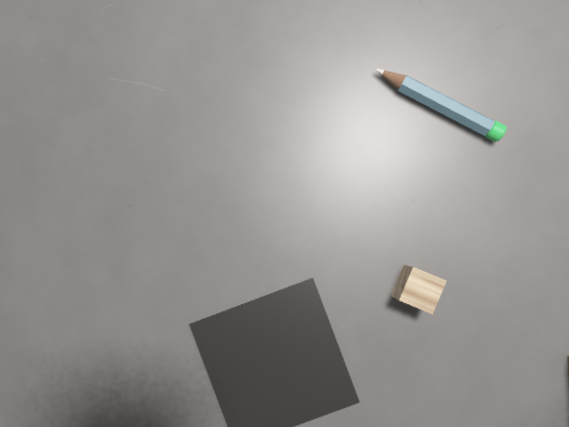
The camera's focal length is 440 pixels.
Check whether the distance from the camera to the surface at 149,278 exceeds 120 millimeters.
Yes
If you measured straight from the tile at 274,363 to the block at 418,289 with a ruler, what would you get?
Straight line: 98 millimeters.
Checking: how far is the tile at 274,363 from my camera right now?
268 millimeters, roughly.
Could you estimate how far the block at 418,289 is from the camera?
Approximately 251 millimeters.
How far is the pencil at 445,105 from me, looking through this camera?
Maybe 268 millimeters.
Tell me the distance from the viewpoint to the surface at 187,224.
That's 275 millimeters.
